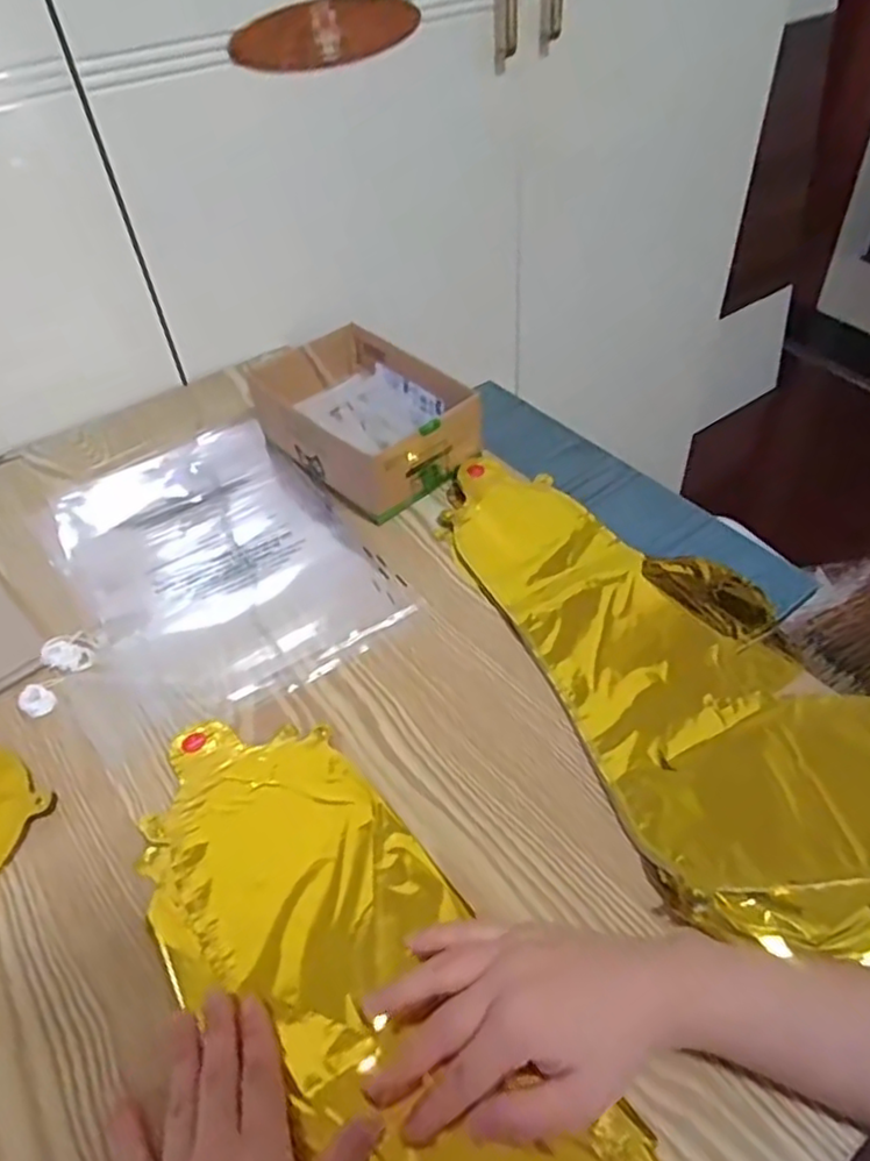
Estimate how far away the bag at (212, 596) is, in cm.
59.4
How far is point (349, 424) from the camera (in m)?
0.629
